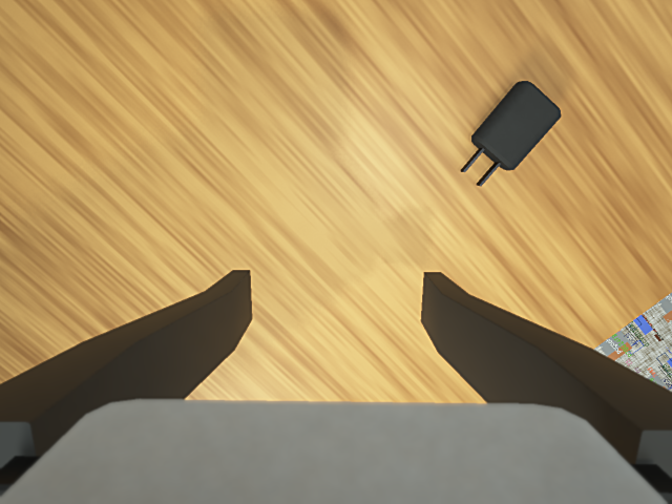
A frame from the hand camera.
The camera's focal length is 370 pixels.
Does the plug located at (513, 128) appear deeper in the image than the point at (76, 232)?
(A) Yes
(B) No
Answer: B
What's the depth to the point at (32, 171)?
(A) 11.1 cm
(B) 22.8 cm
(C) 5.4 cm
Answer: B
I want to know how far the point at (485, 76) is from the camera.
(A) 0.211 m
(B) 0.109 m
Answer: A
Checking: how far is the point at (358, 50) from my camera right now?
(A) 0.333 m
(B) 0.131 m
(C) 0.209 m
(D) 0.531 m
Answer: C
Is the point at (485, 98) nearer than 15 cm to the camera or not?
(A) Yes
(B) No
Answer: B
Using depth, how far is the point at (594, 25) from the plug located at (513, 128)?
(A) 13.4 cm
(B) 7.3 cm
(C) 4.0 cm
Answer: B
